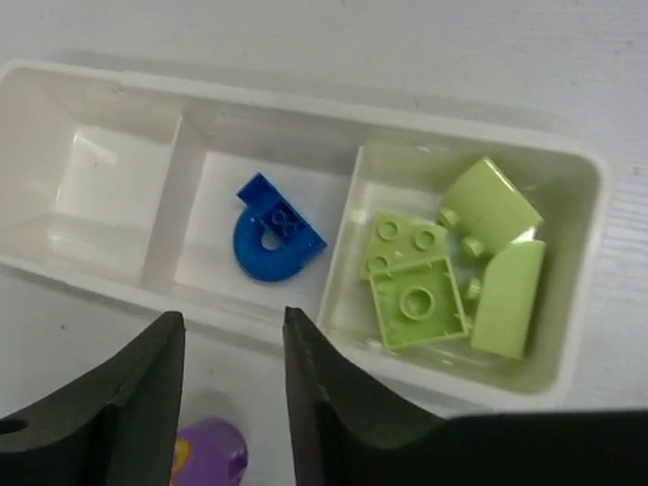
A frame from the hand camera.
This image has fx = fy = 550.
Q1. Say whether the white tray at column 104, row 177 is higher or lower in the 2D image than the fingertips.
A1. Higher.

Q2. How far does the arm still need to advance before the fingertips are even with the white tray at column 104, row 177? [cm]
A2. 15.1 cm.

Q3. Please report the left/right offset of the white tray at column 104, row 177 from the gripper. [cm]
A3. Left 7.8 cm.

